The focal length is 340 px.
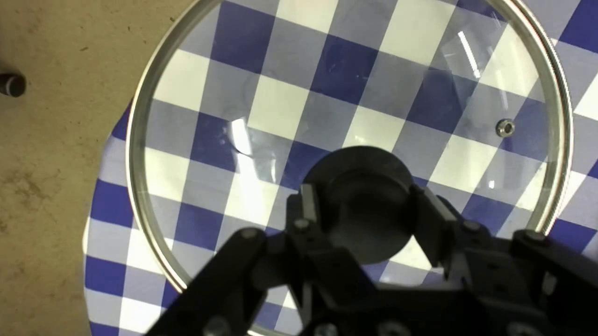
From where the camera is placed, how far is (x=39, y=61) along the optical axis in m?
1.088

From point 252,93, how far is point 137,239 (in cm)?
18.8

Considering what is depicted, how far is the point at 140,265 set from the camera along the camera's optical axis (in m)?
0.349

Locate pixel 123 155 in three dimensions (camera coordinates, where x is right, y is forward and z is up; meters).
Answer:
(-0.160, 0.310, 0.013)

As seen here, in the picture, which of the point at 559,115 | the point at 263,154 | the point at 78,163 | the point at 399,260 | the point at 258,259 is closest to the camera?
the point at 258,259

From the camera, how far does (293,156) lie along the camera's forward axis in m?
0.300

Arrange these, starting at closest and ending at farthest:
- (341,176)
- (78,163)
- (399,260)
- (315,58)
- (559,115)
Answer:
(341,176), (559,115), (315,58), (399,260), (78,163)

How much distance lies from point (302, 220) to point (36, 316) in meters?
1.868

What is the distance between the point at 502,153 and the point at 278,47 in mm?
206

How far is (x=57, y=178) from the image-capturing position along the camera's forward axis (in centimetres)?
123.4

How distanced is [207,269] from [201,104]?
21.4 cm

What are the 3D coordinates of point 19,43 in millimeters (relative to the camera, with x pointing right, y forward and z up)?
(-874, 1069, 393)

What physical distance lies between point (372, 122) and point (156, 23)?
0.973 m

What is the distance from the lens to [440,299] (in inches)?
3.65

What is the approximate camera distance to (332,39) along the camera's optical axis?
0.264m

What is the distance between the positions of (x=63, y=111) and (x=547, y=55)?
1338 mm

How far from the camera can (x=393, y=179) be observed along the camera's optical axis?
0.156m

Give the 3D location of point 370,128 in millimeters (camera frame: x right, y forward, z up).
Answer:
(59, 287, 35)

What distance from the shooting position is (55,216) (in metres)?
1.291

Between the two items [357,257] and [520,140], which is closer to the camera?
[357,257]

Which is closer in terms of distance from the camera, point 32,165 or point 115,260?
point 115,260

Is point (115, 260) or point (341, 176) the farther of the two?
point (115, 260)

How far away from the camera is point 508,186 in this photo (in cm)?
29.9
